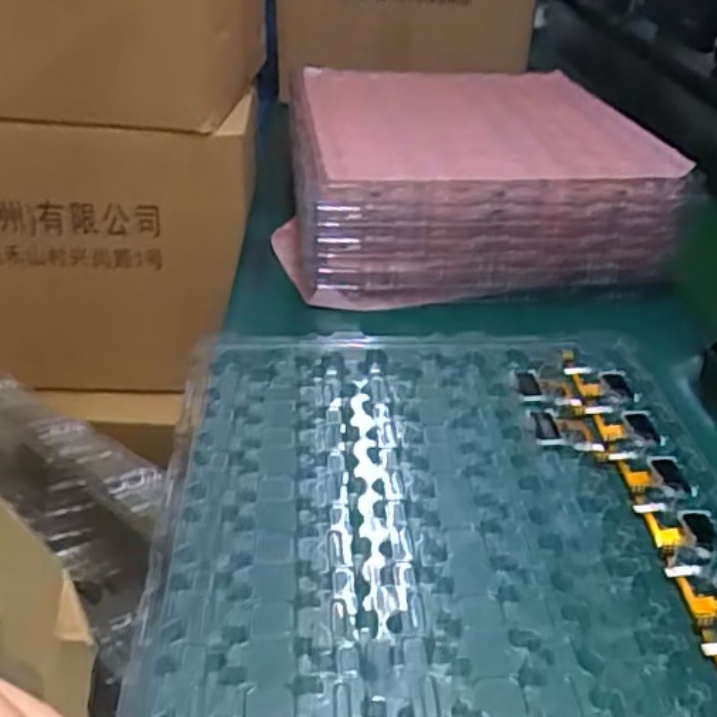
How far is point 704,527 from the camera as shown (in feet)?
1.346

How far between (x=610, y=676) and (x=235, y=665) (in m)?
0.159

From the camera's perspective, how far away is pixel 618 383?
0.528 m

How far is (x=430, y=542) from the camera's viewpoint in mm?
403

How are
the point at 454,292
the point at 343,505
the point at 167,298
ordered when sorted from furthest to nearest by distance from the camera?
the point at 167,298 > the point at 454,292 > the point at 343,505

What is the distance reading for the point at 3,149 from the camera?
0.708m

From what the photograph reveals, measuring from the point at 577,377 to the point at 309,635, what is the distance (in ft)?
0.906

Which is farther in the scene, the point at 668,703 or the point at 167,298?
the point at 167,298

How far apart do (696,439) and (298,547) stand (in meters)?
0.245

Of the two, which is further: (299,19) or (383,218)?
(299,19)

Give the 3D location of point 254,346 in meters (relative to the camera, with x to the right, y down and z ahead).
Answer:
(-0.070, -0.008, 0.540)

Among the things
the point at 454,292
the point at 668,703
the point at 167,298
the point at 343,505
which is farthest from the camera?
the point at 167,298

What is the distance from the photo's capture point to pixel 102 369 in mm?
813

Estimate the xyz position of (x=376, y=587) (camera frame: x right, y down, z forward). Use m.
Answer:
(0.008, 0.104, 0.359)

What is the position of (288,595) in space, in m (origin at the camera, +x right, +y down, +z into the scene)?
(-0.033, 0.111, 0.369)

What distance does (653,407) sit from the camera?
1.637 feet

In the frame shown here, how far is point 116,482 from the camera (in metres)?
0.563

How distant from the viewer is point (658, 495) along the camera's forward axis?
434 millimetres

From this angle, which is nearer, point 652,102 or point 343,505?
point 343,505

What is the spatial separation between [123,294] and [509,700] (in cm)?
57.5

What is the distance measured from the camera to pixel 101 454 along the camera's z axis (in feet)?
1.981

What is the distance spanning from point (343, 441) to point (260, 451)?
0.159 feet

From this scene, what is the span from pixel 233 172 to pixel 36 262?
20.7cm
